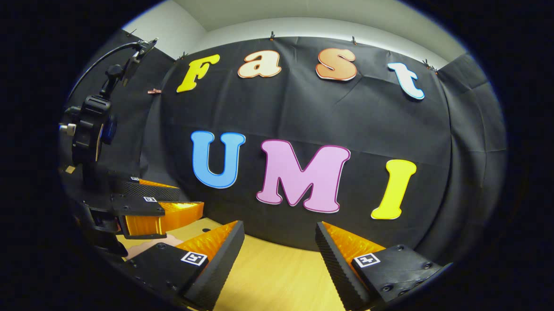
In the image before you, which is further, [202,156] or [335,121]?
[202,156]

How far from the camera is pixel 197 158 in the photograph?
0.755 meters

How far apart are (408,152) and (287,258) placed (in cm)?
80.9

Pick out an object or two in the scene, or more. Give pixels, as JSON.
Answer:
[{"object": "table", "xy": [270, 273]}]

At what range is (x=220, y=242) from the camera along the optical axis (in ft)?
0.321

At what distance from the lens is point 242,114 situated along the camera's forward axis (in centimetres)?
71.2

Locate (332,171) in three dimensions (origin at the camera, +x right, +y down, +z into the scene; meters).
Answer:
(0.226, 0.075, 0.591)

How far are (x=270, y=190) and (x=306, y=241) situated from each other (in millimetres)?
358

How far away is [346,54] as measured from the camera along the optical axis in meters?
0.614

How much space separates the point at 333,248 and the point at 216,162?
2.385ft

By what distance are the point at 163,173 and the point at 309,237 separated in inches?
38.69

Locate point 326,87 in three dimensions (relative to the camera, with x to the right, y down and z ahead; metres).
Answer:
(0.238, -0.375, 0.635)

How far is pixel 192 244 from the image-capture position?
8.5cm

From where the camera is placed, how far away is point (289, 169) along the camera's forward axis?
2.109ft

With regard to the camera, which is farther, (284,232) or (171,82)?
(171,82)

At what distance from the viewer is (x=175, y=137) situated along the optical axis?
0.824 metres

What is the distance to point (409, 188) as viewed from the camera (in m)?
0.477

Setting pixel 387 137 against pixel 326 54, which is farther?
pixel 326 54
